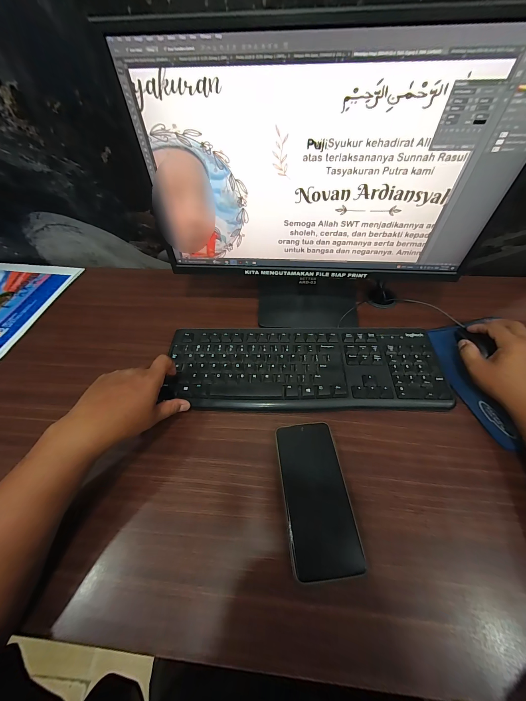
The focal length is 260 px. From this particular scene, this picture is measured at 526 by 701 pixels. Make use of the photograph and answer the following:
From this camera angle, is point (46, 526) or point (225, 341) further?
point (225, 341)

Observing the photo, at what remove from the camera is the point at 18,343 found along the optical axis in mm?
490

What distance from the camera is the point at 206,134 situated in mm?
319

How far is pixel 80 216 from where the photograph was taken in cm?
56.0

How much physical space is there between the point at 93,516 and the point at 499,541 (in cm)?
47.0

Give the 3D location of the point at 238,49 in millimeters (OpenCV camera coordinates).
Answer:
(-25, -308, 263)

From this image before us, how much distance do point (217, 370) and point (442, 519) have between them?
1.131 feet

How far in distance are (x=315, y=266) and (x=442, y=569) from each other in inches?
16.71

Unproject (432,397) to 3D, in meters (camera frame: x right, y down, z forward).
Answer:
(0.244, 0.068, 0.371)

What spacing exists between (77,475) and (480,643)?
0.416 meters

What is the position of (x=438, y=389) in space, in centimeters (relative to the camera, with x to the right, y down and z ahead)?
(25.6, 5.7, 37.6)

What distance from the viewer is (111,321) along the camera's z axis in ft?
1.750

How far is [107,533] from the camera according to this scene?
0.306 meters

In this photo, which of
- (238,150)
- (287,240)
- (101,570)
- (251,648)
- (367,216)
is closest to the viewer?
(251,648)

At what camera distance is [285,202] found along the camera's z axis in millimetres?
371

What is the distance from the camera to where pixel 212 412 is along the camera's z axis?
1.285 ft

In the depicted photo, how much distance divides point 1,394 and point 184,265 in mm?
367

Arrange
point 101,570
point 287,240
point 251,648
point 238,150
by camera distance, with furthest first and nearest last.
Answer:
point 287,240 > point 238,150 > point 101,570 > point 251,648

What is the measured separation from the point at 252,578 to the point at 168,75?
0.550 m

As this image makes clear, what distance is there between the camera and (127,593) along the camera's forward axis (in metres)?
0.267

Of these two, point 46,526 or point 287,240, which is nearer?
point 46,526

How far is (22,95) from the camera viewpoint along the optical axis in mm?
403

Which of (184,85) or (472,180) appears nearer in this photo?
(184,85)
